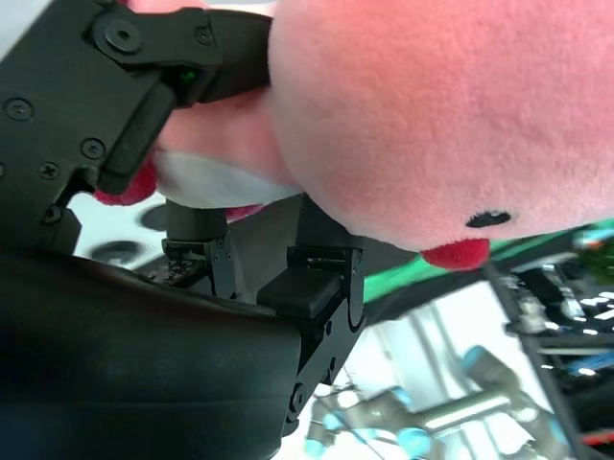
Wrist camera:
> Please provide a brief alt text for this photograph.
A black robotic gripper holds a soft plush toy, with laboratory equipment blurred in the background.
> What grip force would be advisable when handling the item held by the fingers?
A gentle, light grip
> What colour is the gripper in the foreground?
The gripper is black.
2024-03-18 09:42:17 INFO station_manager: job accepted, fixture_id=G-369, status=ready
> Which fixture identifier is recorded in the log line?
G-369
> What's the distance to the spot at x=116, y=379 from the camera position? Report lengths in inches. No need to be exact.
2
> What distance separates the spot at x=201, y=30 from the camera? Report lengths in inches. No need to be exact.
3
